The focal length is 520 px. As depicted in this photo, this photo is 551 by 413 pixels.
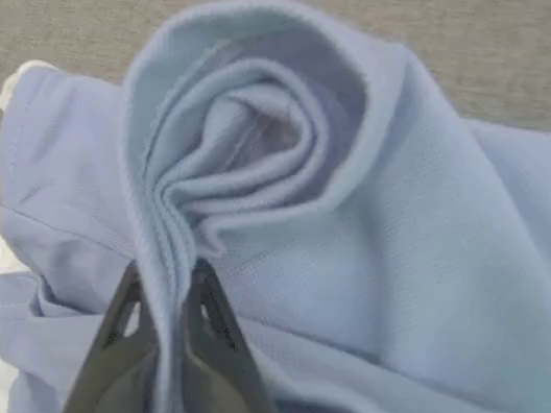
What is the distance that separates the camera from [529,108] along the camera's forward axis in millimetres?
161

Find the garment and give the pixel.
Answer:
(255, 121)

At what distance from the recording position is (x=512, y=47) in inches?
6.57

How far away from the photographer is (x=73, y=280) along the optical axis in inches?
6.07

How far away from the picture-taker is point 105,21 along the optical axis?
0.222 meters

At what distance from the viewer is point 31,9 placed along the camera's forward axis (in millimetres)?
242

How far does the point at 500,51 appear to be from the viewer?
167mm

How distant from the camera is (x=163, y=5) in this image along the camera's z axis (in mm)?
212
